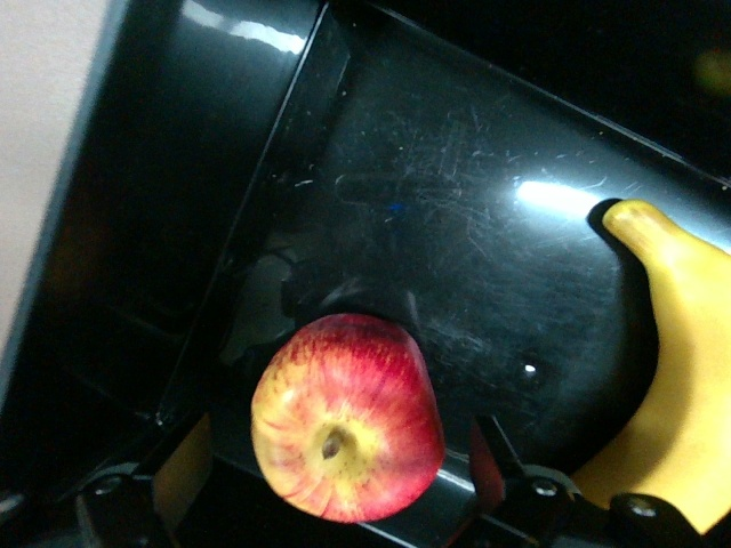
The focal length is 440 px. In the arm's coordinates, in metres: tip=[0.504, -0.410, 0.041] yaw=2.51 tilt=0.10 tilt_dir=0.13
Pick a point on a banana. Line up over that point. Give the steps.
Banana: at (675, 365)
Going straight down, the gripper lands at: (341, 446)
Gap right in the image ≈ 0.131 m
Gap up in the image ≈ 0.024 m
Image right, in the arm's axes = (cos(yaw), sin(yaw)) = (cos(2.51), sin(2.51)) = (-0.807, 0.590)
Image up, in the arm's axes = (-sin(yaw), cos(yaw)) = (-0.590, -0.807)
Move = gap right × image right + gap up × image up = 0.131 × (-0.807, 0.590) + 0.024 × (-0.590, -0.807) = (-0.120, 0.058) m
Goal = tip + move = (0.504, -0.410) + (-0.120, 0.058) = (0.384, -0.352) m
Length of the move = √((-0.120)² + 0.058²) = 0.133 m
Lined up already (within 0.02 m)? 0.133 ≥ 0.02, so no
